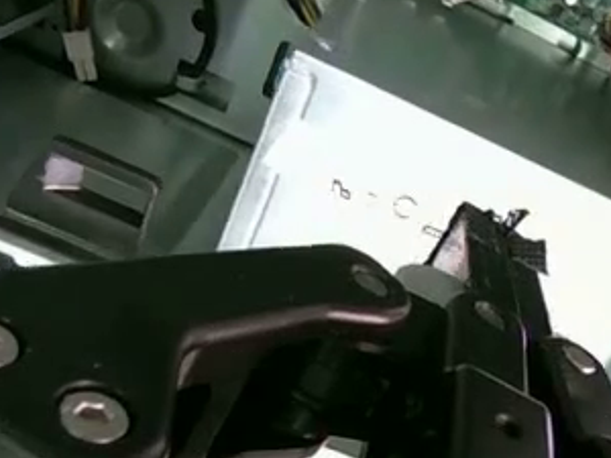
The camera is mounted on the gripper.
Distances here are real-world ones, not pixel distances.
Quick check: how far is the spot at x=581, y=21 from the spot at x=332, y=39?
The distance separating the spot at x=581, y=21 and the spot at x=332, y=39 is roughly 14.0 cm.
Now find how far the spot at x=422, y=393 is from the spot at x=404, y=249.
The direct distance between the spot at x=404, y=249 and the spot at x=422, y=393 works out to 11.0 cm.
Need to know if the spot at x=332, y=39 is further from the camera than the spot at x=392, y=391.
yes
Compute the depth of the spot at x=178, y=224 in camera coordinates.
The depth of the spot at x=178, y=224 is 28.8 cm.
